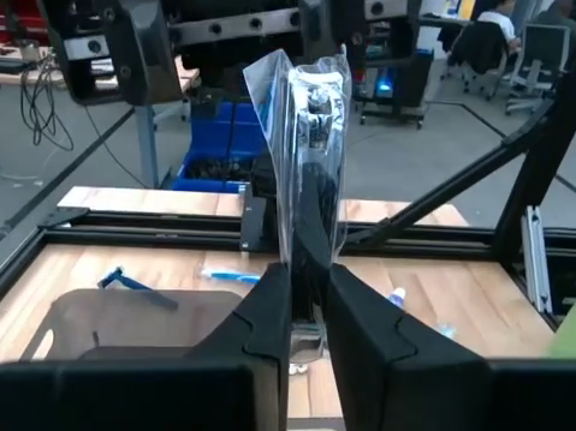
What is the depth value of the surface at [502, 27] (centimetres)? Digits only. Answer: 358.4
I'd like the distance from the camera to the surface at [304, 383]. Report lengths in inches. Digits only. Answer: 16.4
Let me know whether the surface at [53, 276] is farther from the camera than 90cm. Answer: No
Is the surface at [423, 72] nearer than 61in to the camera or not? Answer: No
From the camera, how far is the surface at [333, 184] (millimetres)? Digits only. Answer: 91
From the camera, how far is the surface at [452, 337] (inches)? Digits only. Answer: 19.0
